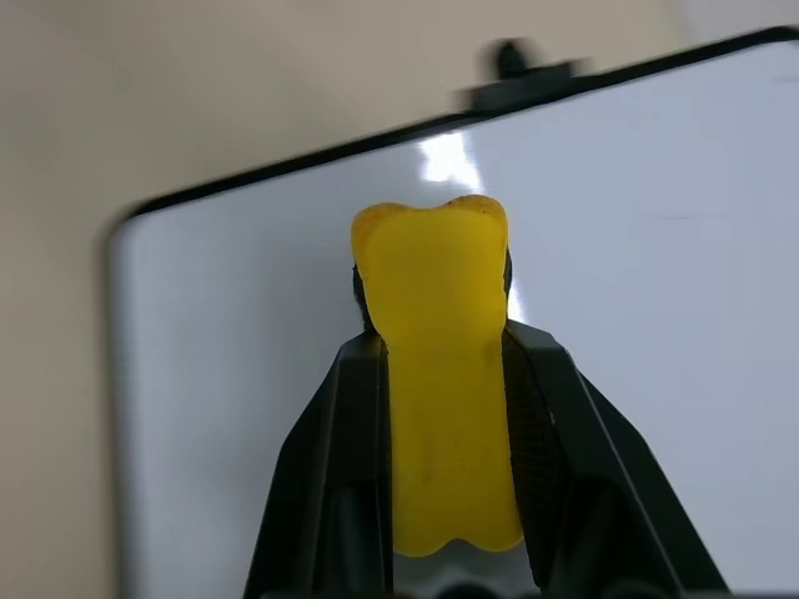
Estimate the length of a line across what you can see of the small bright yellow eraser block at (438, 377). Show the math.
Real span ≈ 6.0 cm
Edges: (428, 210), (448, 541)
Span in pixels = √((448 − 428)² + (541 − 210)²) = 332 px
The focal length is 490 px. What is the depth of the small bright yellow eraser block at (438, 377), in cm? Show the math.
Depth = focal length × real span / span in pixels = 490 × 6.0 / 332 = 8.9 cm
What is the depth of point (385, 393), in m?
0.078
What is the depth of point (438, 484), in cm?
8.4
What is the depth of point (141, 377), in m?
0.109
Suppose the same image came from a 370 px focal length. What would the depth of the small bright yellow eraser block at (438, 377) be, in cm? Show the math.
Depth = focal length × real span / span in pixels = 370 × 6.0 / 332 = 6.7 cm
